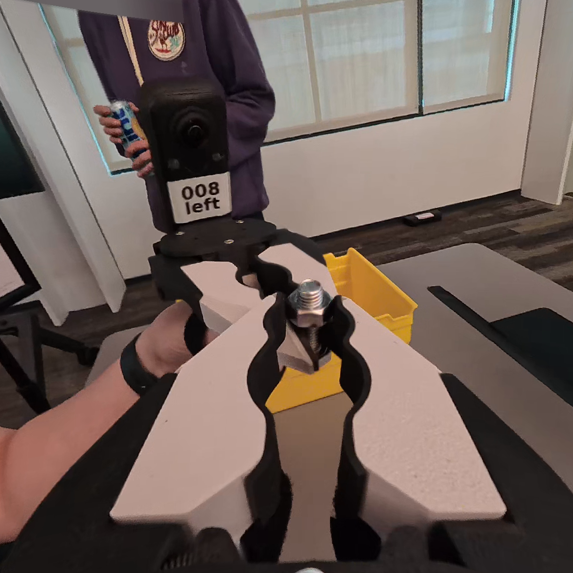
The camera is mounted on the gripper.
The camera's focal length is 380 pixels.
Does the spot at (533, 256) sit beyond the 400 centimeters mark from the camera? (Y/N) N
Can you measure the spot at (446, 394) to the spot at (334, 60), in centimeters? 307.2 centimeters
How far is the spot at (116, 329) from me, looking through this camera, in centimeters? 233.1 centimeters
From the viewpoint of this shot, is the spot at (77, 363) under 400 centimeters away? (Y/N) Y
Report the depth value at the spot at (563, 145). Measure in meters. 2.778 meters
